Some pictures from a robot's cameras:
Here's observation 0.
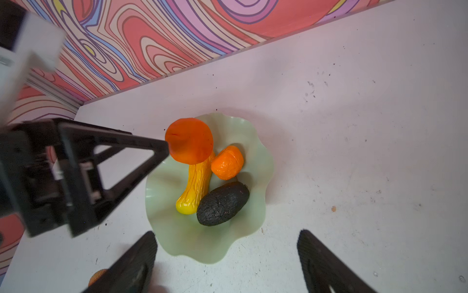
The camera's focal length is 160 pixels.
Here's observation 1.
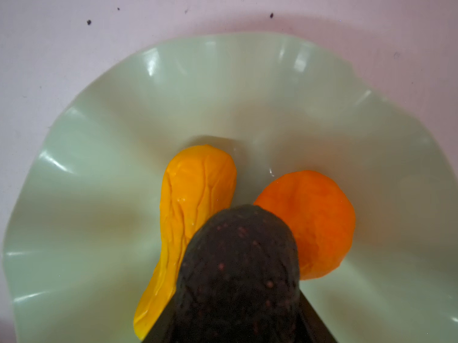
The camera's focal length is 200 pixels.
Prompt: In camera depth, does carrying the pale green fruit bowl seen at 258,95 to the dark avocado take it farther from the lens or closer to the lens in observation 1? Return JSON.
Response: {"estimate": "closer"}

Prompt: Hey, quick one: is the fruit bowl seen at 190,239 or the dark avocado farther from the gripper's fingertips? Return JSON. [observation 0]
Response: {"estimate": "fruit bowl"}

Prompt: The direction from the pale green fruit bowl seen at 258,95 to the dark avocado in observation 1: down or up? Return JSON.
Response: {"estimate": "down"}

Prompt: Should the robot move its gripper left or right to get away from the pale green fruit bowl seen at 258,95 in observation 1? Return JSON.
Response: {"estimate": "left"}

